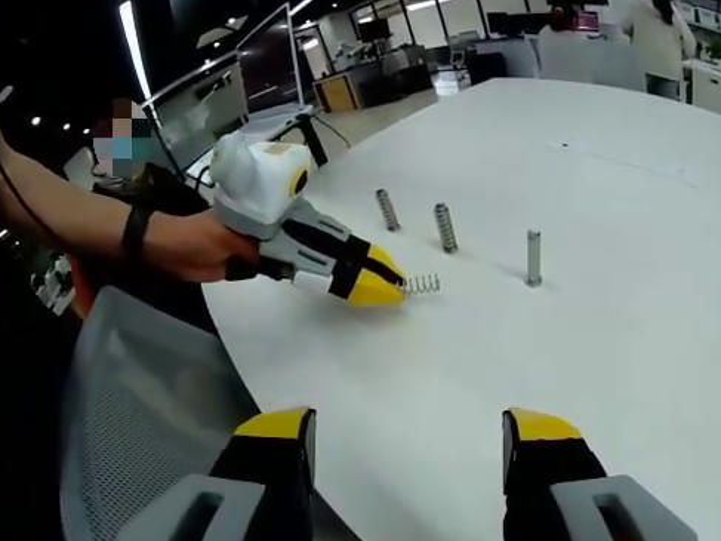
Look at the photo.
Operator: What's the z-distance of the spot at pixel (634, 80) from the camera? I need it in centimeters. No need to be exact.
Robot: 68 centimeters.
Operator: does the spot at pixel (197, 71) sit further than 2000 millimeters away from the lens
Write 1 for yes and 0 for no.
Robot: 1
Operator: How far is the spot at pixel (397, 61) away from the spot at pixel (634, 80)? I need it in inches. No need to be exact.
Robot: Estimated: 183 inches.
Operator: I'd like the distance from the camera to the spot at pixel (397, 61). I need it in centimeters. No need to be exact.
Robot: It's roughly 440 centimeters from the lens.
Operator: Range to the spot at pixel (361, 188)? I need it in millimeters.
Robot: 538 millimeters from the camera.
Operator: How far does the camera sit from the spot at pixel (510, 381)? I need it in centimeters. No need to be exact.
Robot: The camera is 20 centimeters from the spot at pixel (510, 381).
